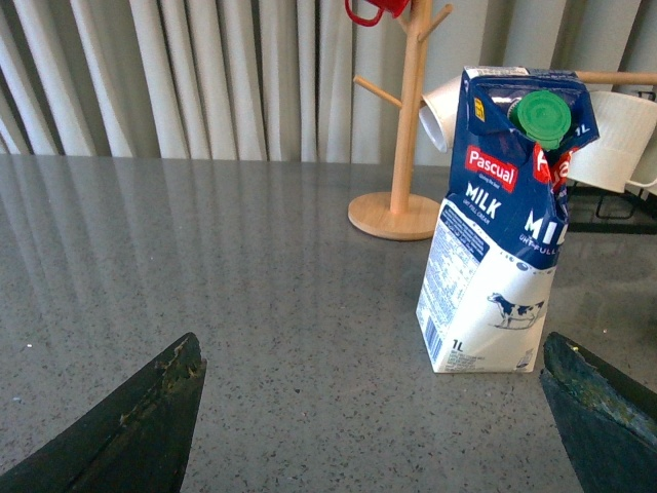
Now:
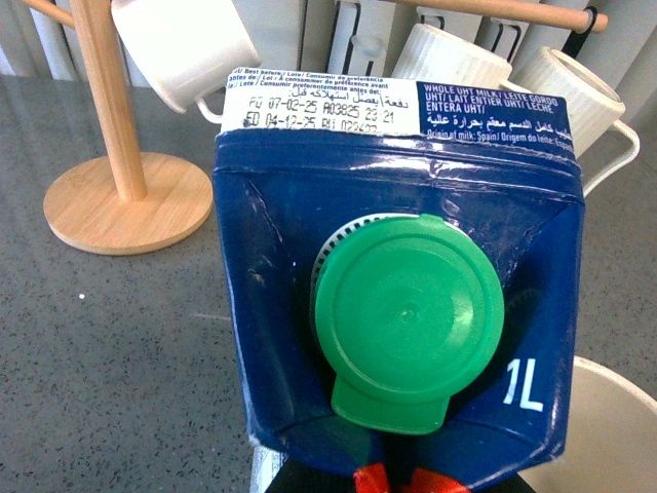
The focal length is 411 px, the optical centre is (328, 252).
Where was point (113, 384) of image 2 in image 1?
hidden
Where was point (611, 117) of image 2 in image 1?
out of view
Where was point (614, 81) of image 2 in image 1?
out of view
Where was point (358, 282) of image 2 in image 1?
moved
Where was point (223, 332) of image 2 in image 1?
hidden
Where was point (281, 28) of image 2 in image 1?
hidden
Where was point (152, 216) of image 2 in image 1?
[417, 220]
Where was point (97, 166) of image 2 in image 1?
[367, 199]
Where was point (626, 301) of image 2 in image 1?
out of view
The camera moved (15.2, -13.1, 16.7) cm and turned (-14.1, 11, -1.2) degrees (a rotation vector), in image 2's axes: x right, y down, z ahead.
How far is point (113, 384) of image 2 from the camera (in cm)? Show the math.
Same point in image 1: hidden, so can't triangulate
Depth ~ 23.1 cm
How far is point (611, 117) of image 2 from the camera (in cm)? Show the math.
Same point in image 1: out of view, so can't triangulate
Depth ~ 27.9 cm
